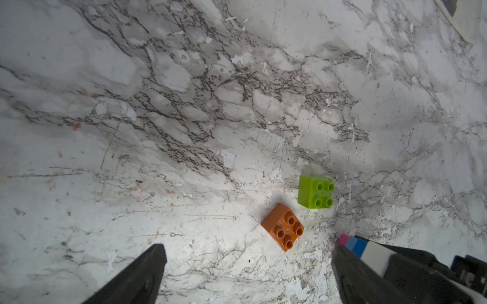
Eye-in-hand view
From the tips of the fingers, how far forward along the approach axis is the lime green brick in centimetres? 9 centimeters
